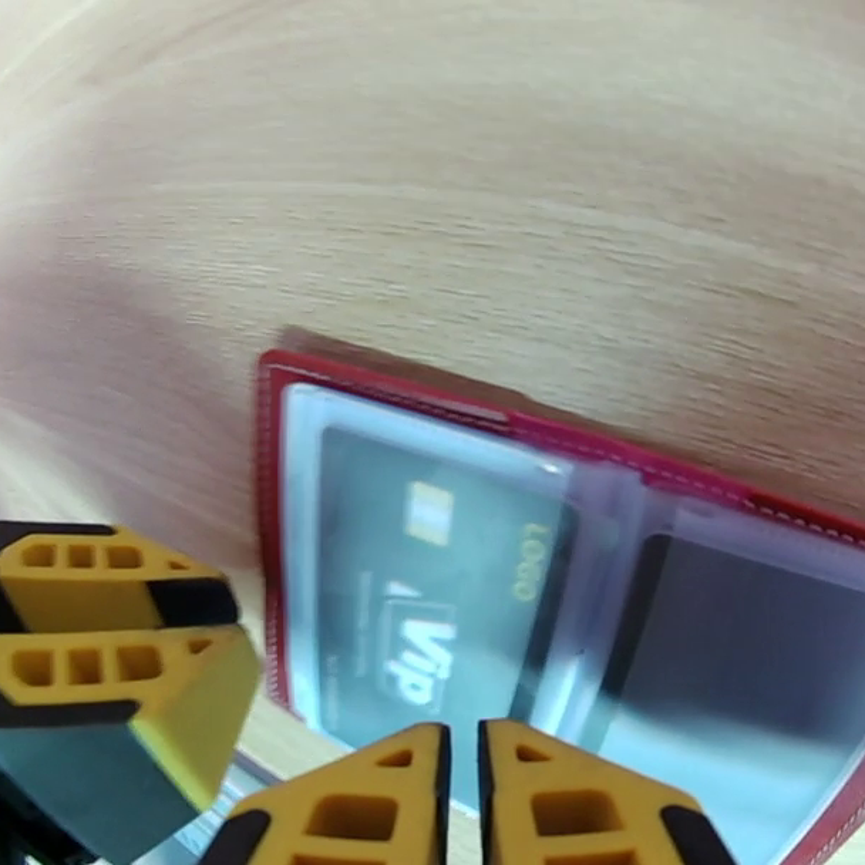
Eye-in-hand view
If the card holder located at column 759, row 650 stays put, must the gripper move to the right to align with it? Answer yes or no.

yes

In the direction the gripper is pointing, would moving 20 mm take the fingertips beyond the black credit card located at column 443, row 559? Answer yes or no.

no

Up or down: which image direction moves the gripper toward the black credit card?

up

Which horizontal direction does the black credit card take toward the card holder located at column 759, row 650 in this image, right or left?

right

